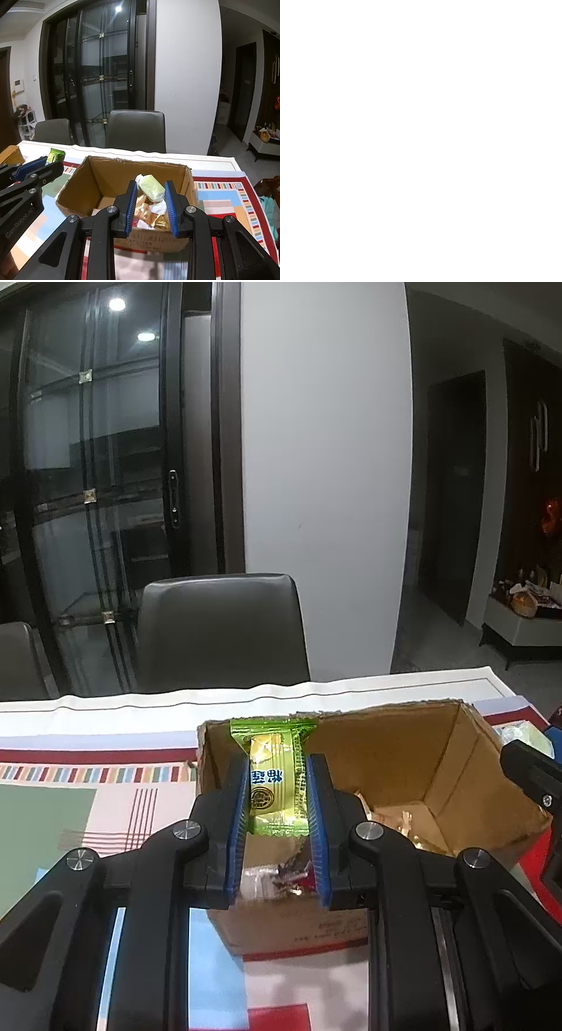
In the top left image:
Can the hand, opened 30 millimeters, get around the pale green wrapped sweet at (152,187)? Yes
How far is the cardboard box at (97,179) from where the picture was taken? 32.0 centimeters
